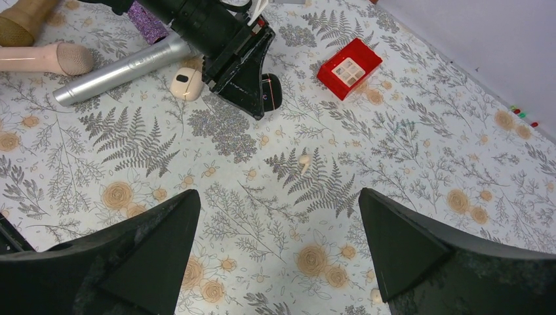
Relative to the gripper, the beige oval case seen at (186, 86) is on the left.
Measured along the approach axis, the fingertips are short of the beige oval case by 285 millimetres.
